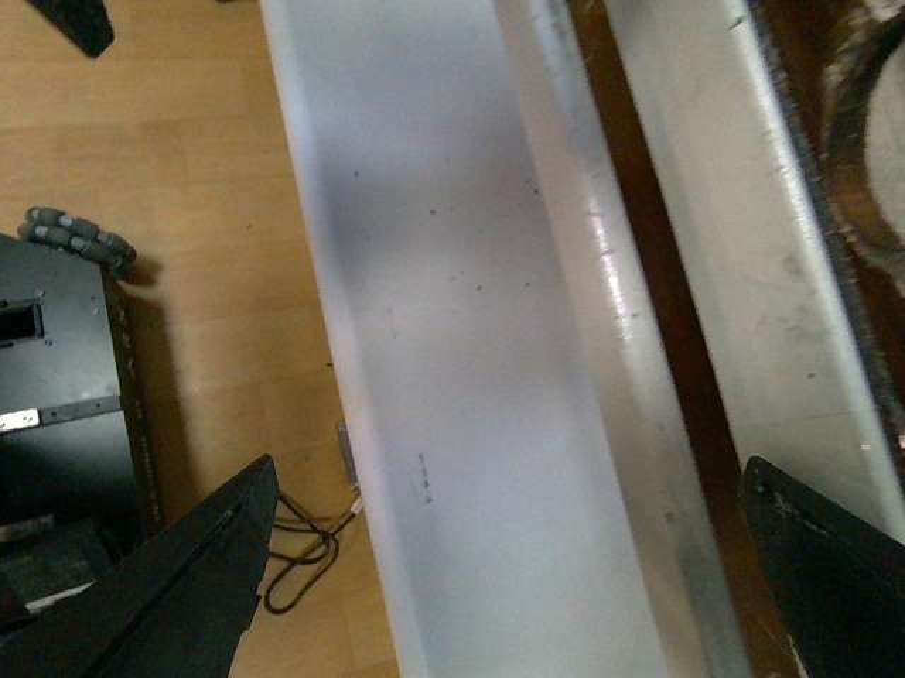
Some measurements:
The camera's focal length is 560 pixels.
1. lateral delta fingertips to the notch at column 863, row 127
Use cm. Just the number. Positive means right.
+5.6
2. lateral delta fingertips to the handle at column 637, row 353
Use cm. Just the number. Use signs: + is right.
+3.0
3. What is the remaining forward travel for the fingers to reach the handle at column 637, row 353 (cm)? Just the number.
2.4
